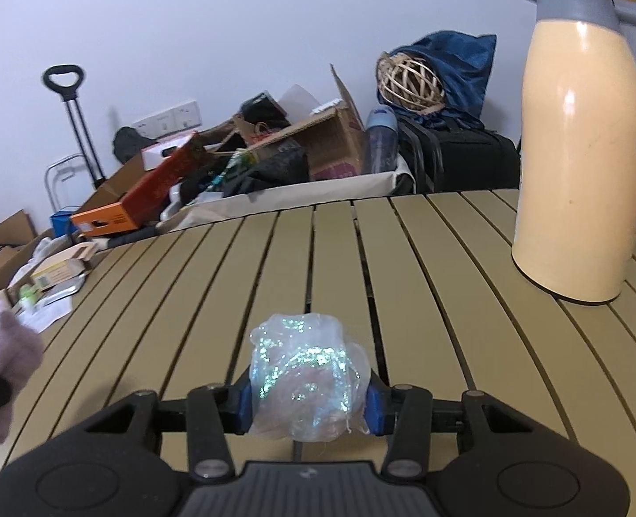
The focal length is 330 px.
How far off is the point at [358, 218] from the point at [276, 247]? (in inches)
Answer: About 5.0 in.
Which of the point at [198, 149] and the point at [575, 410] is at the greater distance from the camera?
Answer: The point at [198, 149].
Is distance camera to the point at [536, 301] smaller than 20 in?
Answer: Yes.
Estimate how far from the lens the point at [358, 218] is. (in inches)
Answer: About 18.3 in.
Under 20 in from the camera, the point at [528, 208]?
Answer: Yes.
